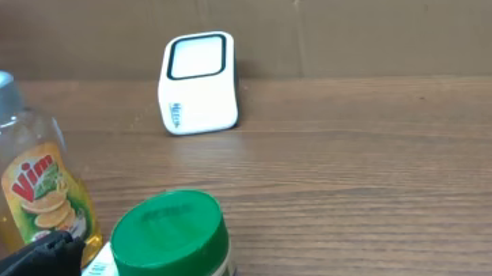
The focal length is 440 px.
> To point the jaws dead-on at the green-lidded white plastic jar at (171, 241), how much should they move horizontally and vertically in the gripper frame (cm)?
left by 8.2, down by 10.8
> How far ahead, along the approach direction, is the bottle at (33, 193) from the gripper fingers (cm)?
17.8
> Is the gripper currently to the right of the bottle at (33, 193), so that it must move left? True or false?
True
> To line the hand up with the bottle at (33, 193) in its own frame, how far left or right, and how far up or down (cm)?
left by 19.9, down by 12.0
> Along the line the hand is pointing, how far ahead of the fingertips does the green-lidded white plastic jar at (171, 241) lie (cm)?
12.0
